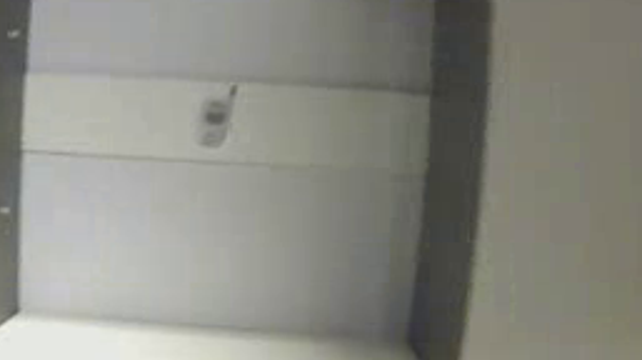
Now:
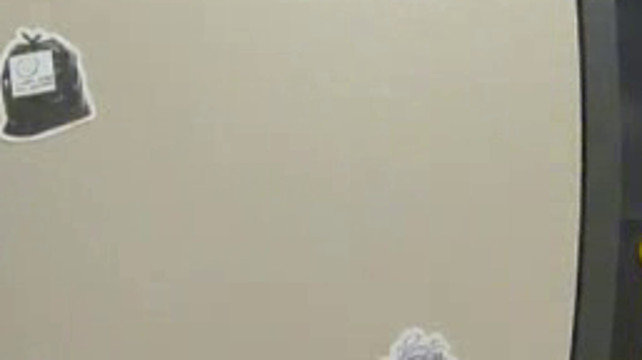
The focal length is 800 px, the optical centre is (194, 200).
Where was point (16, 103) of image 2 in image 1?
moved
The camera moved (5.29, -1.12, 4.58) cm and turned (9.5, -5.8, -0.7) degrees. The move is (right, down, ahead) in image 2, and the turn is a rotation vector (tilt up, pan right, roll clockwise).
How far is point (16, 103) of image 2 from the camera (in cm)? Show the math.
Match in image 1: it moved, so can't triangulate
Estimated depth ≈ 33.1 cm
